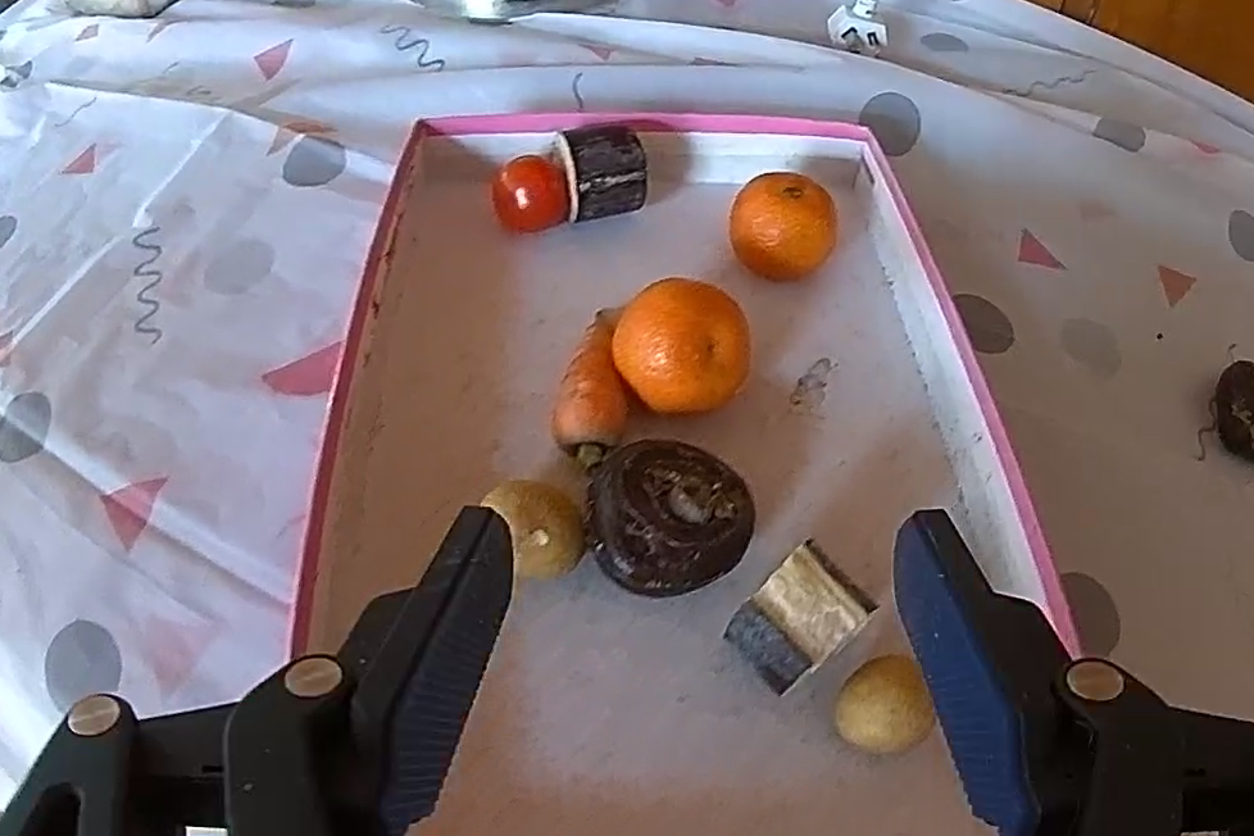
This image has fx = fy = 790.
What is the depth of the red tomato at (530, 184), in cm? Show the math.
Physical span ≈ 2.9 cm
Opposite edges: (530, 154), (530, 232)
Span in pixels = 232 - 154 = 78 px
Distance = focal length * physical span / span in pixels = 790 * 2.9 / 78 = 29.4 cm
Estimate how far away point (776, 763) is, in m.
0.176
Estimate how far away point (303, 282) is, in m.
0.273
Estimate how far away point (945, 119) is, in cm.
36.4
